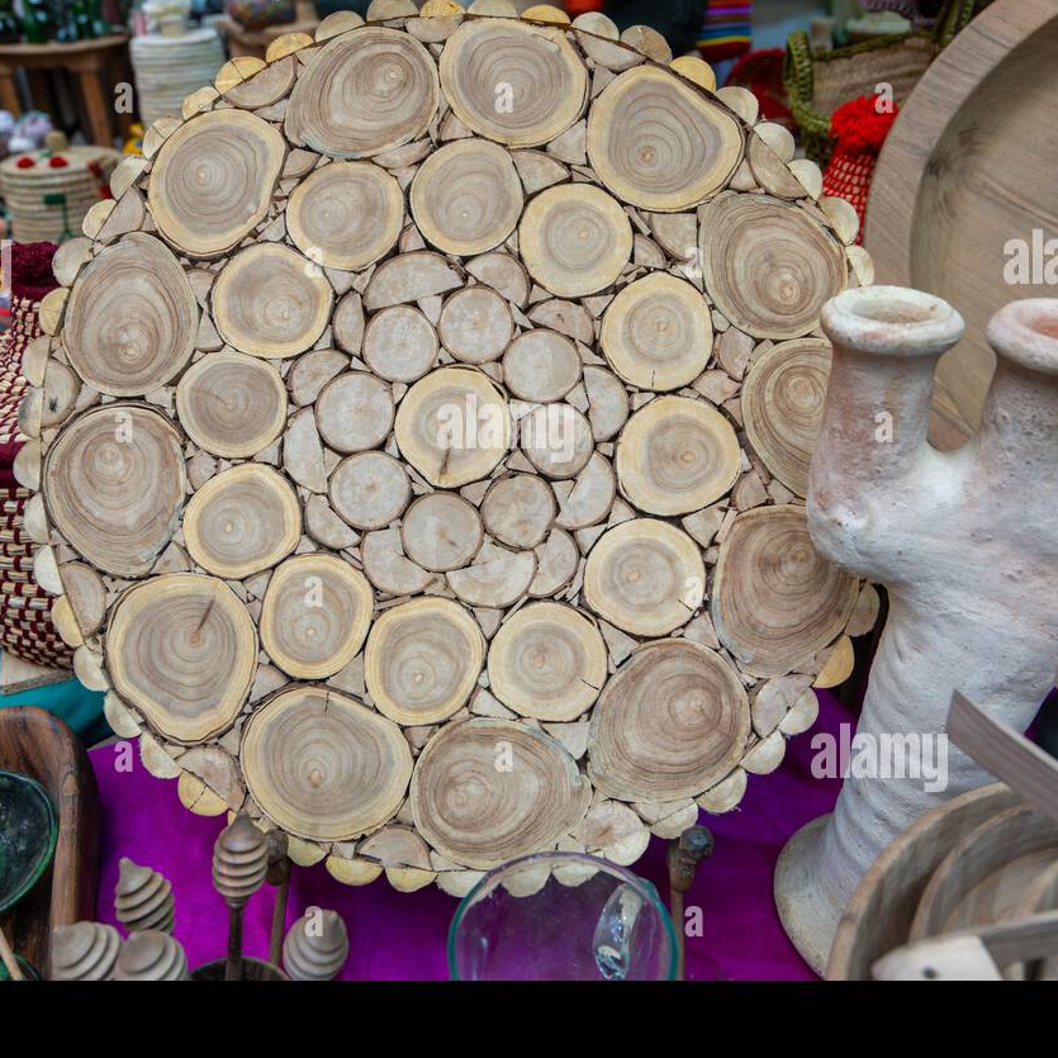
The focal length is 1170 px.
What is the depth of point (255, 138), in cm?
52.5
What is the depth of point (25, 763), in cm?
58.3
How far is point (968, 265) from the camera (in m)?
0.59
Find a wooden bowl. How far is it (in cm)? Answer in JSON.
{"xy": [42, 905], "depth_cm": 54.4}
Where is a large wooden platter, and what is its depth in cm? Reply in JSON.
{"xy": [449, 445], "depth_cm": 53.7}
